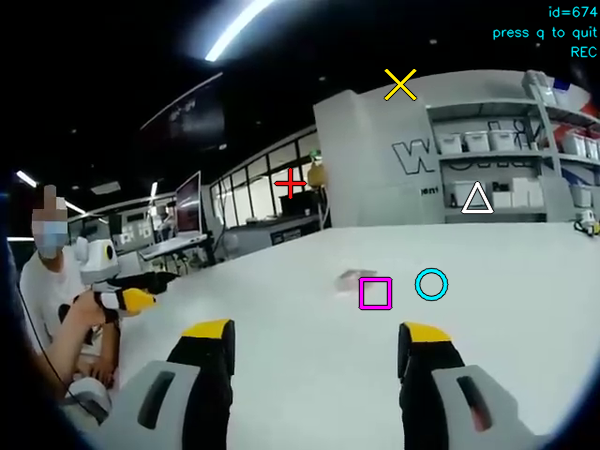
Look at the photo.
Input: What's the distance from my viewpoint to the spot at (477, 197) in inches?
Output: roughly 62.8 inches
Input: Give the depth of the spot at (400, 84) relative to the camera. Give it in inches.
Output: roughly 81.4 inches
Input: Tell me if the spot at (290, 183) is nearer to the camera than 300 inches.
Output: yes
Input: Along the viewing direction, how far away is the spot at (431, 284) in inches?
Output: roughly 13.1 inches
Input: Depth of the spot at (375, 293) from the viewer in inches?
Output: roughly 14.0 inches
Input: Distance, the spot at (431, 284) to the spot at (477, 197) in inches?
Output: roughly 82.4 inches
